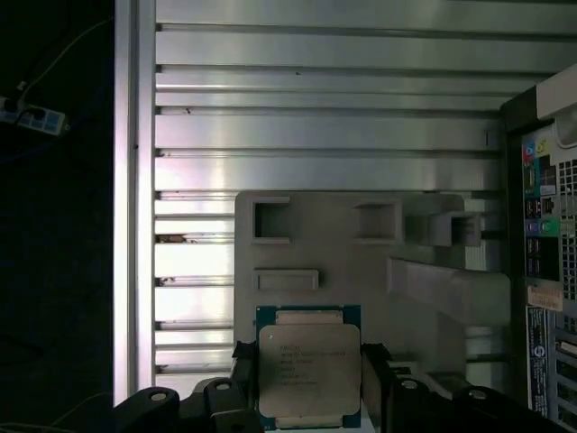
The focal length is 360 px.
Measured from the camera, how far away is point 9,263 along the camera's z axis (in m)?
1.094

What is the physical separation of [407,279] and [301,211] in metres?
0.109

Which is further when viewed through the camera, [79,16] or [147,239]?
[79,16]

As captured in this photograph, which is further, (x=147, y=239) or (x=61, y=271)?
(x=61, y=271)

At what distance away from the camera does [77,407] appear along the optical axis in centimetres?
109.8

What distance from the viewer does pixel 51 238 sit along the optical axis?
1.102 meters

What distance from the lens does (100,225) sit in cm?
111.0

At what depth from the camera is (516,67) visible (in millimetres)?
351

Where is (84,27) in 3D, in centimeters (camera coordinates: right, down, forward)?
(-65.8, -62.3, 113.6)

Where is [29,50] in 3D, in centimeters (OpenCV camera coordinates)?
(-82.6, -54.5, 112.5)

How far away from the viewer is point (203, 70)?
33.5 centimetres

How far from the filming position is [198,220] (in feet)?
1.082

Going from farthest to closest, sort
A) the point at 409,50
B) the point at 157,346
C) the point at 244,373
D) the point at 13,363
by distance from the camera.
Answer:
the point at 13,363
the point at 409,50
the point at 157,346
the point at 244,373

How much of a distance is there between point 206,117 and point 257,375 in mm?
256

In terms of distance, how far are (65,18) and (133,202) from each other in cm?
117.8

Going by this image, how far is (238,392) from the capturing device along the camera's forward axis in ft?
0.338

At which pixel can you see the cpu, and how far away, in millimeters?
(310, 361), 141 millimeters
